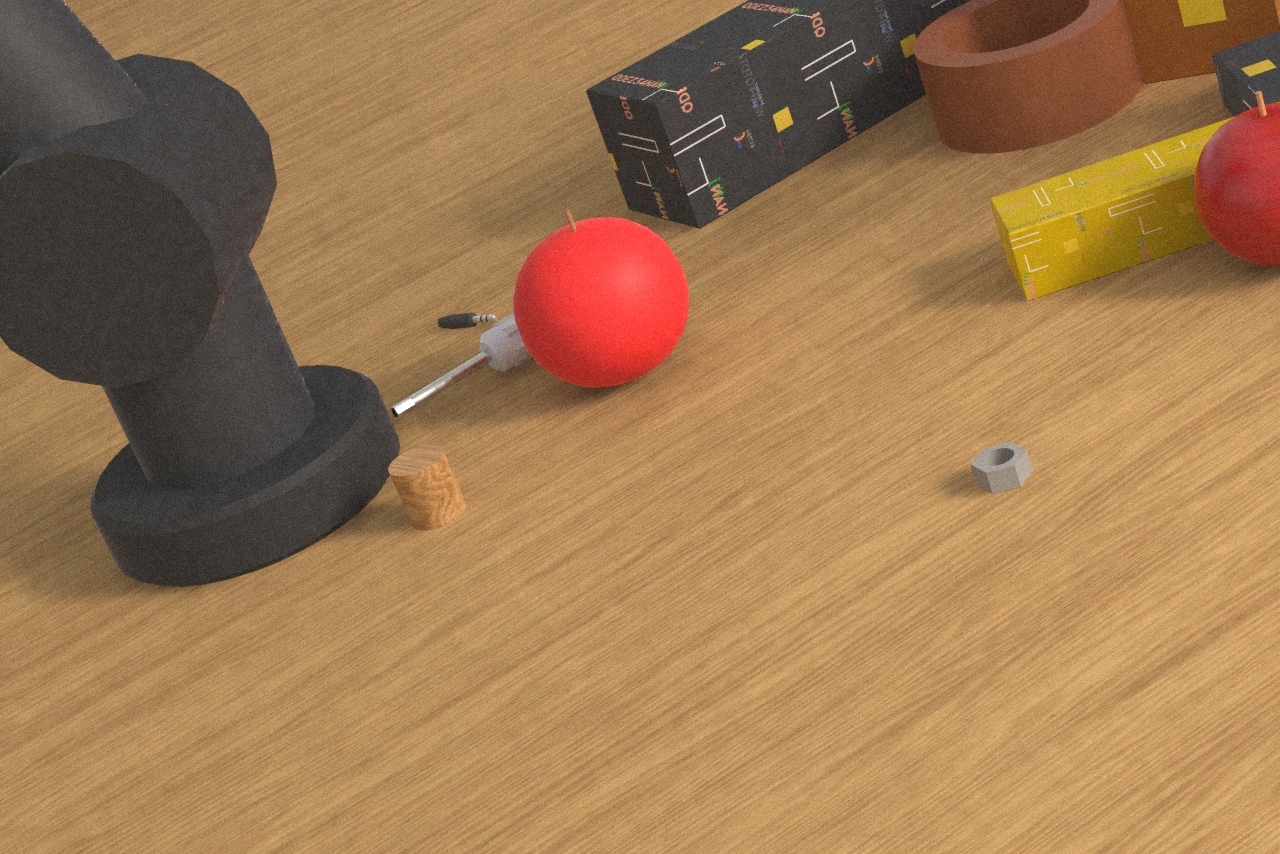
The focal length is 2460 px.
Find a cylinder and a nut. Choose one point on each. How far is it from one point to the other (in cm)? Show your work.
Cylinder: at (427, 487), depth: about 106.5 cm
Nut: at (1001, 467), depth: about 93.9 cm
Gap across the image: about 23.0 cm
Depth gap = 106.5 - 93.9 = 12.6 cm
Straight-line distance = sqrt(gap across the image^2 + depth gap^2) = sqrt(23.0^2 + 12.6^2) = 26.2 cm
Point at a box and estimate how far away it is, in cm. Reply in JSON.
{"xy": [756, 99], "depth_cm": 127.3}
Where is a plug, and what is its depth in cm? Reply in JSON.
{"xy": [464, 320], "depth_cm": 125.5}
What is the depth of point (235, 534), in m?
1.08
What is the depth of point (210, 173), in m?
1.06
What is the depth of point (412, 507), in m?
1.07
